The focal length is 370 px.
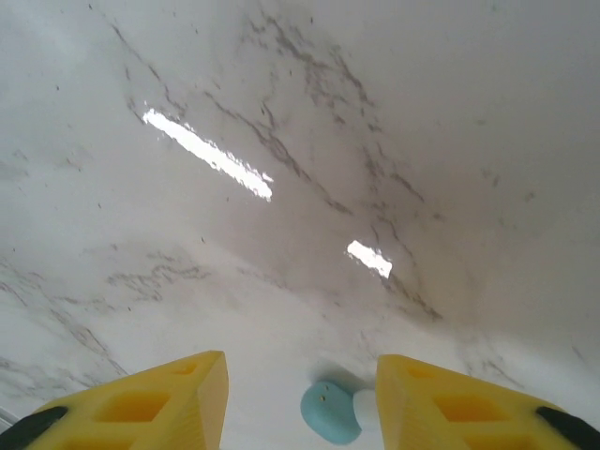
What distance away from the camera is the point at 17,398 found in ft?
0.642

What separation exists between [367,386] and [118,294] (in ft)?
0.309

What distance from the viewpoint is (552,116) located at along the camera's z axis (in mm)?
74

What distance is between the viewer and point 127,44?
0.092 meters

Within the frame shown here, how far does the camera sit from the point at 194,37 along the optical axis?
3.40 inches

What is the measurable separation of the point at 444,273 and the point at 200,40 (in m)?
0.083

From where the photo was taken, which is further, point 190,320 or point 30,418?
point 190,320

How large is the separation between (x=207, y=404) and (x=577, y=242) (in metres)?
0.089

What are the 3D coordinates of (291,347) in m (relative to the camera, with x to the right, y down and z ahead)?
(-0.003, 0.040, 0.123)

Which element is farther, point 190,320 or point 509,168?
point 190,320

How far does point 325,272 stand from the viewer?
0.347 feet

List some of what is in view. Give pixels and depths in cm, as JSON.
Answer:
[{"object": "marble table", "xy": [282, 141], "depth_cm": 9.2}]

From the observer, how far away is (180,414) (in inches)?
2.43

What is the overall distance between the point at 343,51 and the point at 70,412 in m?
0.086

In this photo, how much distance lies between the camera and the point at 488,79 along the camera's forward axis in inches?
2.92

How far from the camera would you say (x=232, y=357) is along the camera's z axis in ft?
0.437

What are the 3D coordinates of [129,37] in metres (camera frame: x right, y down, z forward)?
(-0.042, -0.047, 0.091)

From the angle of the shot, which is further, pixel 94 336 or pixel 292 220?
pixel 94 336
